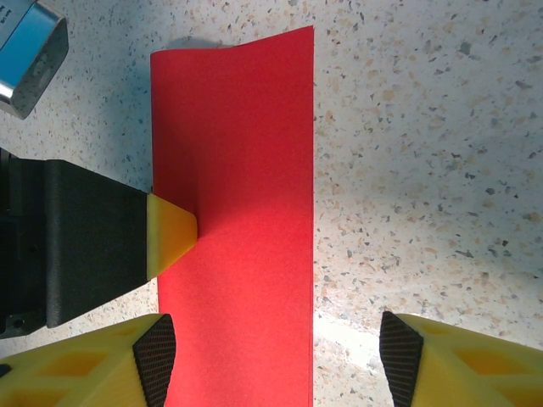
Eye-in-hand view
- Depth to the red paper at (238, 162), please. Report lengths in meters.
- 0.159 m
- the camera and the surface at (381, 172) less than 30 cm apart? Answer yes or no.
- yes
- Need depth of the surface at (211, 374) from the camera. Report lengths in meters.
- 0.185 m
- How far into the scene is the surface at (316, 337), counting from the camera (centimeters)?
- 15.1 cm
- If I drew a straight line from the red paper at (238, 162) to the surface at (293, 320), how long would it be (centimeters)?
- 7.9 cm
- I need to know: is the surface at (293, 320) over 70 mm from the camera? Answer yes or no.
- yes
